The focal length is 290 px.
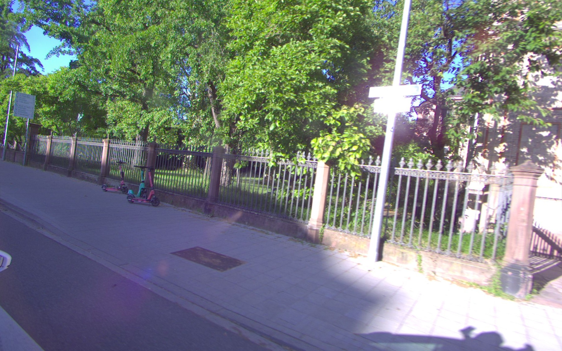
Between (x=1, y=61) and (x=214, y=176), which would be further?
(x=1, y=61)

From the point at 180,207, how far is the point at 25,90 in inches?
848

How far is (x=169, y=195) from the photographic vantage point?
10124 millimetres

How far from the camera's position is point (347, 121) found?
654 centimetres

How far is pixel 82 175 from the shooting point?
47.1ft

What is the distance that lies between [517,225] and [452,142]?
4.60 meters

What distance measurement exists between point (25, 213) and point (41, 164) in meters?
14.4

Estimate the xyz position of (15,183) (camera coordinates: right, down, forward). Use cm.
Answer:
(-1029, 0, 1115)

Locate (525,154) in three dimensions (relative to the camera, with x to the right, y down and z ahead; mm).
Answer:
(7220, -838, 8586)

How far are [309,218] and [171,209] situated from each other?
15.0 ft

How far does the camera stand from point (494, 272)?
4.76 m

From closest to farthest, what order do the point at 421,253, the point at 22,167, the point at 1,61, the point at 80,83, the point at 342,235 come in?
the point at 421,253 → the point at 342,235 → the point at 80,83 → the point at 22,167 → the point at 1,61

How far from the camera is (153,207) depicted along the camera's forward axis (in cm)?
913

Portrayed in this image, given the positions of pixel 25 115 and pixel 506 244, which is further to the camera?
pixel 25 115

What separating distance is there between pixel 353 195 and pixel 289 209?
1.80m

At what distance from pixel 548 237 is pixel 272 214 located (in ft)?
25.3

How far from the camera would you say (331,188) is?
23.1 feet

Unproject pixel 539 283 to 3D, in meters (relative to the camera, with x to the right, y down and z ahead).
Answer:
(4.74, 1.78, 5.34)

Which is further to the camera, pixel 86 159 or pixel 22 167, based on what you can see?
pixel 22 167

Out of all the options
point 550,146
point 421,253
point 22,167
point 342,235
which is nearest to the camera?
point 421,253

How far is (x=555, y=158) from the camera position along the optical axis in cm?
823

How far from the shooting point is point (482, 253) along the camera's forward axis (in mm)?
4962

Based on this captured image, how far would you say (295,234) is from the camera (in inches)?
275
